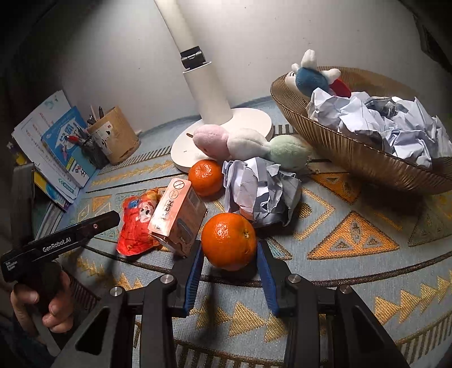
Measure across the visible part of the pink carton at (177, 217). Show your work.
Real span ≈ 5.6 cm
Opposite edges: (165, 247), (191, 185)
Span in pixels = sqrt((191 - 165)^2 + (247 - 185)^2) = 67 px
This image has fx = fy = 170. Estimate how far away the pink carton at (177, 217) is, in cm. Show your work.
Depth = focal length * real span / span in pixels = 170 * 5.6 / 67 = 14.2 cm
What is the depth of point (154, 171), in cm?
26.6
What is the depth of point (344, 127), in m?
0.099
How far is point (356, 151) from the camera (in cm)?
8.3
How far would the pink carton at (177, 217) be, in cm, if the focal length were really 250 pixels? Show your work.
Depth = focal length * real span / span in pixels = 250 * 5.6 / 67 = 20.9 cm
